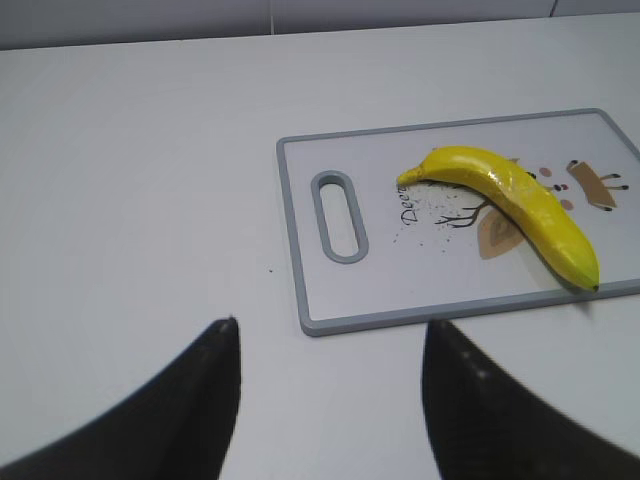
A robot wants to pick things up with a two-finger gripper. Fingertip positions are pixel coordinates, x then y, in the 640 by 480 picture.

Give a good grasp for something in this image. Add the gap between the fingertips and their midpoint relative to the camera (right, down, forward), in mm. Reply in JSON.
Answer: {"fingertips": [[506, 250], [558, 197]], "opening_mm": 86, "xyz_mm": [182, -2, 427]}

